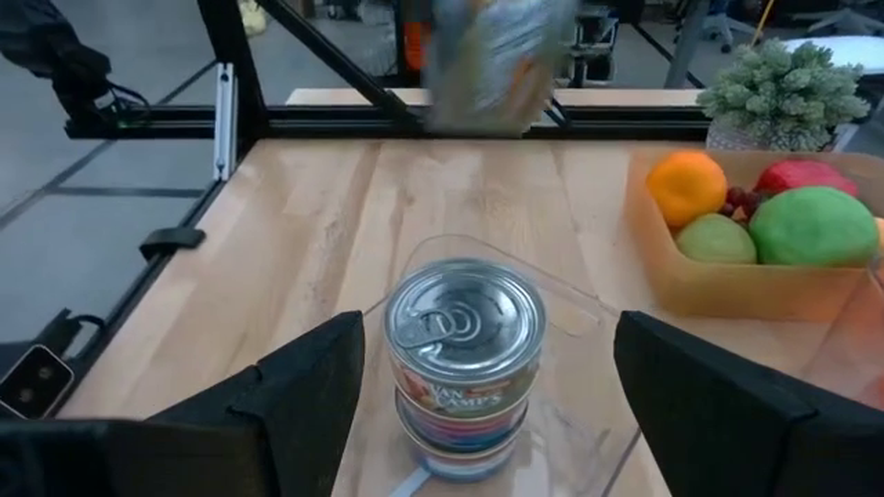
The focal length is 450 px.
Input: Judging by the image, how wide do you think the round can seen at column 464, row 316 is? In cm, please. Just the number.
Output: 7.4
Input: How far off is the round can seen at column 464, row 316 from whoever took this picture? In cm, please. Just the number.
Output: 22.2
